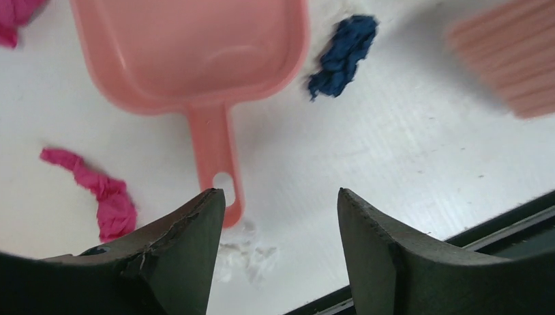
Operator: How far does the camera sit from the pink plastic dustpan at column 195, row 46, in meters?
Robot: I'd estimate 0.204 m.
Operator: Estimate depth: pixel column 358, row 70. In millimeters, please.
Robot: It's about 205 mm away.
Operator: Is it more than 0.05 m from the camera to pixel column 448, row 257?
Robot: Yes.
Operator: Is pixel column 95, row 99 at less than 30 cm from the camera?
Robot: Yes.
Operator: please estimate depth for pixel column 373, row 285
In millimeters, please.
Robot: The depth is 88 mm.
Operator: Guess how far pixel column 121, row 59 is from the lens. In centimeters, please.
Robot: Close to 20.8 cm.
